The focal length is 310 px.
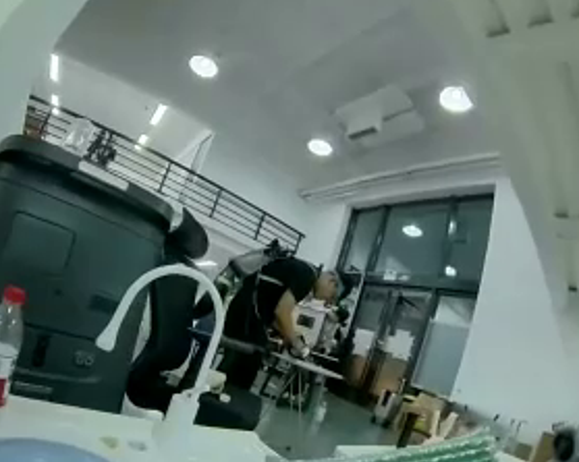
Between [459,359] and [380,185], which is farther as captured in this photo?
[380,185]

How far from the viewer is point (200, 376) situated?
0.542 metres

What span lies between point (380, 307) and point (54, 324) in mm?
6589

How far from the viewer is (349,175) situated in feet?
25.779

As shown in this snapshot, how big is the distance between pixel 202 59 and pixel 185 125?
1682 mm

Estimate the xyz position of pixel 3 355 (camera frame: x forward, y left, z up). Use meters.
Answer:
(0.324, 0.423, -0.155)

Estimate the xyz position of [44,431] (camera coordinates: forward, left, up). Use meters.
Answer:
(0.345, 0.405, -0.307)

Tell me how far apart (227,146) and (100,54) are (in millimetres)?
3270

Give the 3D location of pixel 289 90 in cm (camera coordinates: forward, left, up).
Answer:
(610.5, -3.7, 268.6)

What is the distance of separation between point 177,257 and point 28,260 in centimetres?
80.3

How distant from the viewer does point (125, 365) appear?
77.6 centimetres

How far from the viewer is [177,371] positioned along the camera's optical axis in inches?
42.89

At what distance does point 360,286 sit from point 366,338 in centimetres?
132.5

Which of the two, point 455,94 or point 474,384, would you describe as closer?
point 474,384

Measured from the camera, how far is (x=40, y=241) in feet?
2.057

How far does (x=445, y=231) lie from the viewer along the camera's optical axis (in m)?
6.398

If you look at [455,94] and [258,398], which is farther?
[455,94]

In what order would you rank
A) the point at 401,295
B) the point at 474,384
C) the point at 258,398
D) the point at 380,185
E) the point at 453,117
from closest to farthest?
the point at 258,398
the point at 474,384
the point at 453,117
the point at 401,295
the point at 380,185

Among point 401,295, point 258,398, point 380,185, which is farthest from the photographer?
point 380,185

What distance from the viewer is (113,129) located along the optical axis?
5.768 m

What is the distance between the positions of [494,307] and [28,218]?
18.825ft

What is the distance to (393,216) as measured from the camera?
766.3 centimetres

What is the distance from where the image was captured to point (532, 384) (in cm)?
357.9
